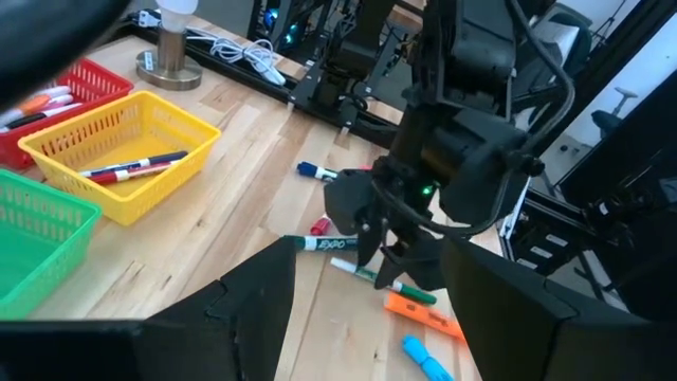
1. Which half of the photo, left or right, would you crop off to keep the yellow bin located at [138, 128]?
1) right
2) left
1
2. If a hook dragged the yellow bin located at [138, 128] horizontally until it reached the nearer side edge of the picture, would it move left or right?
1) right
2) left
2
